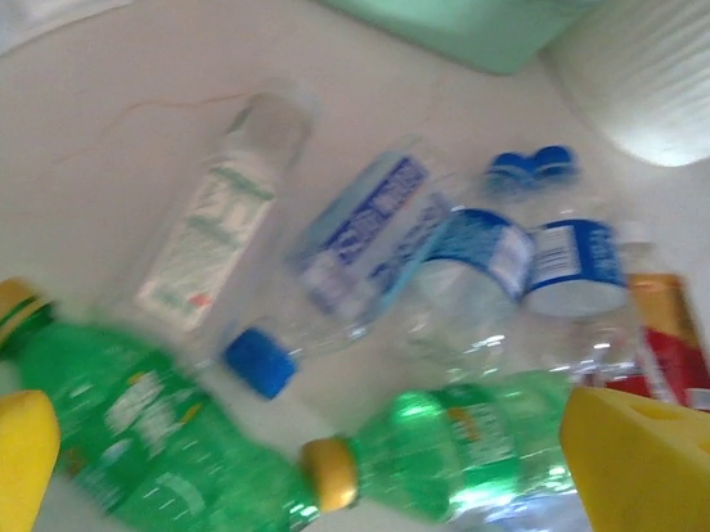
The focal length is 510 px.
gripper close to the white label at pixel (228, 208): should it move right or left to line up?
(a) right
(b) left
Answer: b
is the gripper right of the green bottle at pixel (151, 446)?
(a) Yes
(b) No
Answer: a
If we drive the gripper forward 3 in, do the fingertips go past the point where they'd be even with the green bottle?
(a) Yes
(b) No
Answer: a
The white label doesn't move. Which direction in the frame, up or down, does the green bottle have to travel to reach it?
(a) down
(b) up
Answer: b
